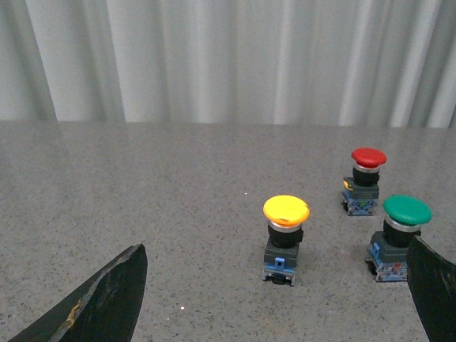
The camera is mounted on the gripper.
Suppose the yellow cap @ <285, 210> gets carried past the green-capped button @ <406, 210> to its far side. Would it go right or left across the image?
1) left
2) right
2
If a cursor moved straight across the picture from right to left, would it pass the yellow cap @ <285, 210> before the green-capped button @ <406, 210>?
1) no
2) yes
1
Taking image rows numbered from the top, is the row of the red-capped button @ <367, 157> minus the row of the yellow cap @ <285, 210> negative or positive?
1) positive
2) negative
2
